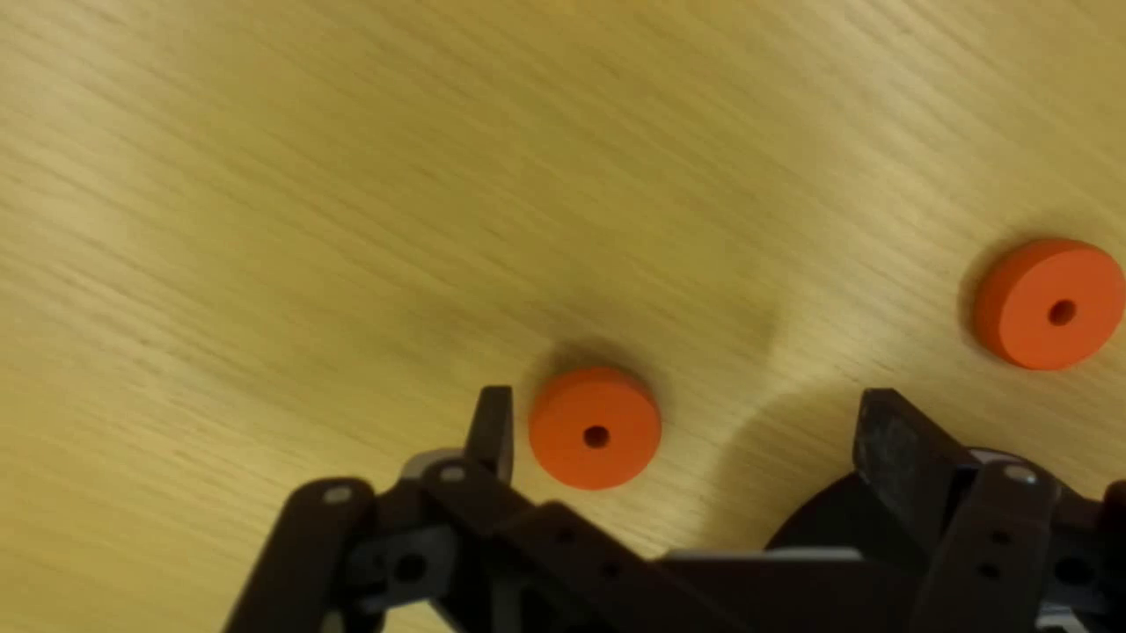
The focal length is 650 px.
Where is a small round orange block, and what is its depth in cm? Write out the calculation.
Pixel: (1049, 304)
Edges: (1049, 239), (1049, 369)
Apparent size = 369 - 239 = 130 px
Physical size: about 3.6 cm
Distance from the camera = focal length * physical size / apparent size = 650 * 3.6 / 130 = 18.0 cm
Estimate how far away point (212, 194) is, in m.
0.157
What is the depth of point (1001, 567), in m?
0.085
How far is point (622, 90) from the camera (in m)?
0.154
